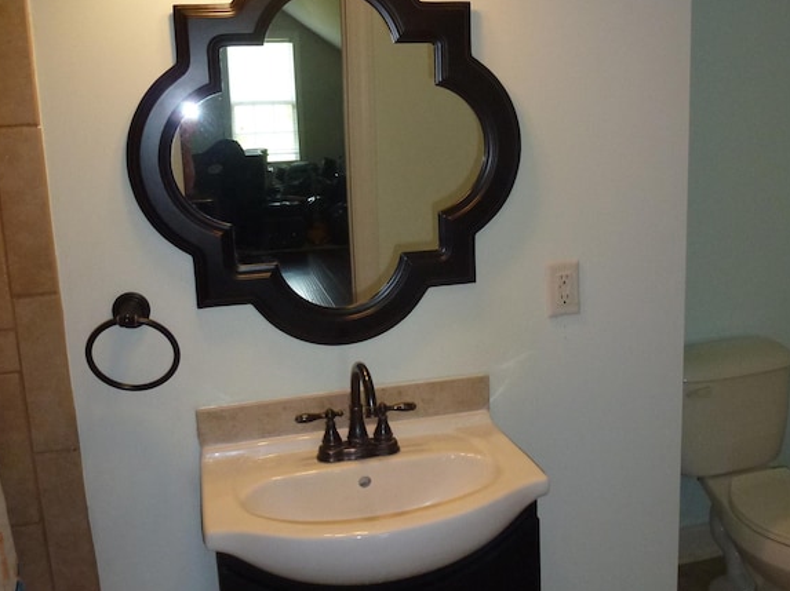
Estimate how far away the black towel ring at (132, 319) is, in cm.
150.6
